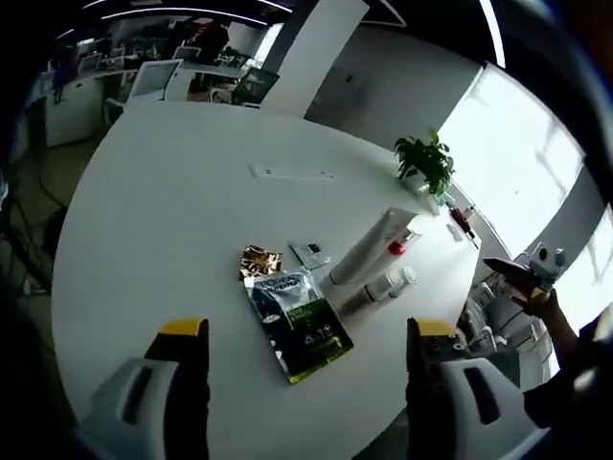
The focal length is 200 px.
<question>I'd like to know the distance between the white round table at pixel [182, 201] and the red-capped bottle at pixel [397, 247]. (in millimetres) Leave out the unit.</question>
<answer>370</answer>
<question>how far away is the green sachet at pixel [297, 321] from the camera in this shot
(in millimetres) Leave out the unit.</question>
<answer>264</answer>
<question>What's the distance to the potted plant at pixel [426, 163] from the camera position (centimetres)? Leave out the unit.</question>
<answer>86.0</answer>
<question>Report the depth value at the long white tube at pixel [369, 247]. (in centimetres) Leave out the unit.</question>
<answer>24.8</answer>
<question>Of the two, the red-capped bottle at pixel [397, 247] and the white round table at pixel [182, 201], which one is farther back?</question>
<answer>white round table</answer>
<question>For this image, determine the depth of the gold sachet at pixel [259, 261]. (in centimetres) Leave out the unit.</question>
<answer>30.6</answer>
